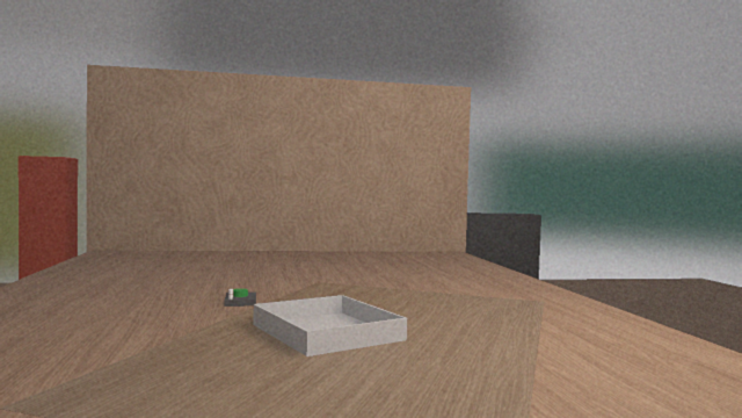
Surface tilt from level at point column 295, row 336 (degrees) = 90 deg
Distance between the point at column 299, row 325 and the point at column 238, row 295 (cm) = 19 cm
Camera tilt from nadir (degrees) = 87 deg
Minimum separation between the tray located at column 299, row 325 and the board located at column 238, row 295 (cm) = 11 cm
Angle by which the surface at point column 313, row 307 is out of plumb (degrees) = 0 deg
